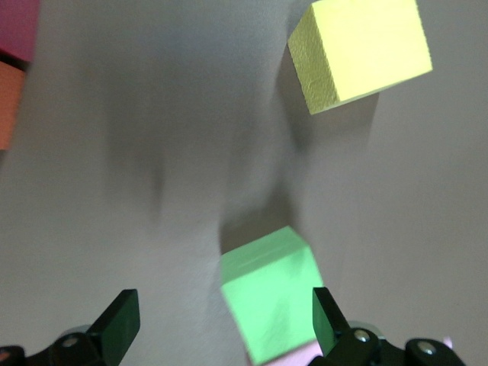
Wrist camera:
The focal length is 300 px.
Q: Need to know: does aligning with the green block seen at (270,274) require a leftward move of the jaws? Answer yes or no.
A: no
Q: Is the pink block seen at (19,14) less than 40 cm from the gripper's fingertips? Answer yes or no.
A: yes
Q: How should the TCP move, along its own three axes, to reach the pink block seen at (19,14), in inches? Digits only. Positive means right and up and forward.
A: [-5.5, 6.6, 2.0]
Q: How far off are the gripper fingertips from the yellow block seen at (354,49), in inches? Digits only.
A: 6.3
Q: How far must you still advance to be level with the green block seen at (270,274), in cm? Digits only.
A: 2.0
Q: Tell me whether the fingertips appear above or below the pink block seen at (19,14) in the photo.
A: below
